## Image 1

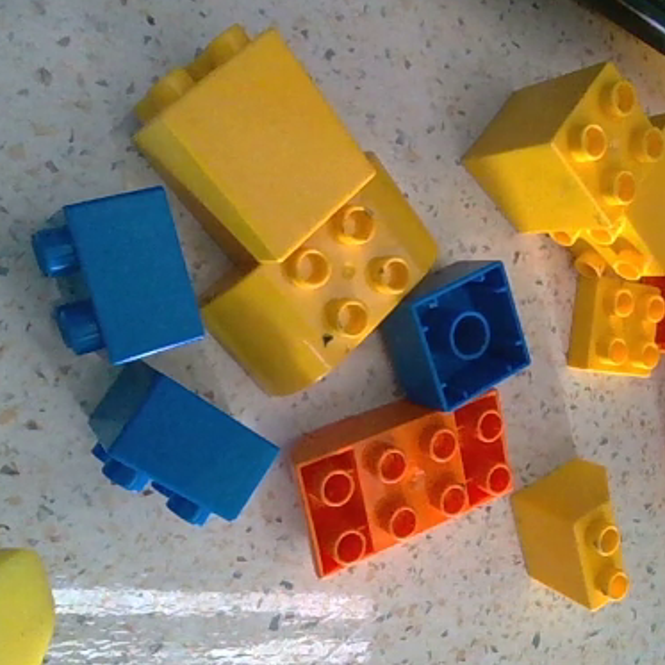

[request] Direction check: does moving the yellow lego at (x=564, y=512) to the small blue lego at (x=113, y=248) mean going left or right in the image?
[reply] Left.
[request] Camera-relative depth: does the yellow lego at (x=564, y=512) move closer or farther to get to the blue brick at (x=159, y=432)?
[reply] Closer.
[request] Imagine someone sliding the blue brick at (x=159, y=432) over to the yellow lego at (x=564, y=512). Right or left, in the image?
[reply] Right.
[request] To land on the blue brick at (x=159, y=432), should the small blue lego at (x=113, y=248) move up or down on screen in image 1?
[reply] Down.
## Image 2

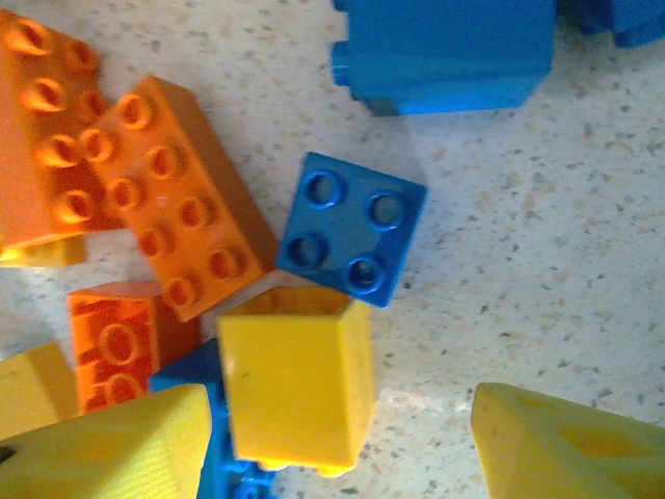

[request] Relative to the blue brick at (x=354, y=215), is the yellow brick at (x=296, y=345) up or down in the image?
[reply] Down.
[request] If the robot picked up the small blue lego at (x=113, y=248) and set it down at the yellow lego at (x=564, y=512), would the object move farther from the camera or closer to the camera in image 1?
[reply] Farther.
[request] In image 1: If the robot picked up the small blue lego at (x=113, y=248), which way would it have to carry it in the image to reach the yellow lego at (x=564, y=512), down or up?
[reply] Down.
